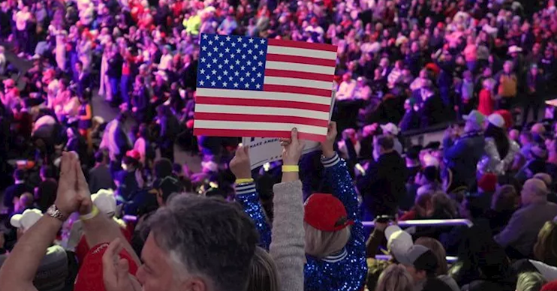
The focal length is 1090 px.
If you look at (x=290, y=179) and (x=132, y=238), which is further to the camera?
(x=132, y=238)

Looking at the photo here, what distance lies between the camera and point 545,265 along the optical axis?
6020 millimetres

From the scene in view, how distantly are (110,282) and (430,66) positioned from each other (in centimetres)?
1628

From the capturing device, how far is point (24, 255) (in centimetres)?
320

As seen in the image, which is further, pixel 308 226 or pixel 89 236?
pixel 308 226

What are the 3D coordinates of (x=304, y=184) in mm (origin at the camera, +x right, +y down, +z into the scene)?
(245, 367, 10333)

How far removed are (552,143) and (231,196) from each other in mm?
3797

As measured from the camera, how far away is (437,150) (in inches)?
569

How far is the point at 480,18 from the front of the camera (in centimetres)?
2254

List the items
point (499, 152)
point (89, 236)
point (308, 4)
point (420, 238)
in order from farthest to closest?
point (308, 4) → point (499, 152) → point (420, 238) → point (89, 236)

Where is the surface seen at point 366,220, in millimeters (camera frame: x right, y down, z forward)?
(929, 788, 11496)

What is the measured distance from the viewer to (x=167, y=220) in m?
2.84

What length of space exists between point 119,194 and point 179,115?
507cm

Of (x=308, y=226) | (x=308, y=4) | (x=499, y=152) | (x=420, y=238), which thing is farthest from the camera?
(x=308, y=4)

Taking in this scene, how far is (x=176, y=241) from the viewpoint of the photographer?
2.82m

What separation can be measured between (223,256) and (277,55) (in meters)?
2.62

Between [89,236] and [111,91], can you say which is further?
[111,91]

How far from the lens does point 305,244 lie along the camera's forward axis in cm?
432

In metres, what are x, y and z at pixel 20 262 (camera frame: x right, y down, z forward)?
(-0.77, 0.35, 3.20)

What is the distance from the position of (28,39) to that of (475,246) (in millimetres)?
18251

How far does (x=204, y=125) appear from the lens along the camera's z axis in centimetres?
514

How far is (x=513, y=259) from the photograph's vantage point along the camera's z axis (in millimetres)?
8380

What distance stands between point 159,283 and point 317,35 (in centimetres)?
1962
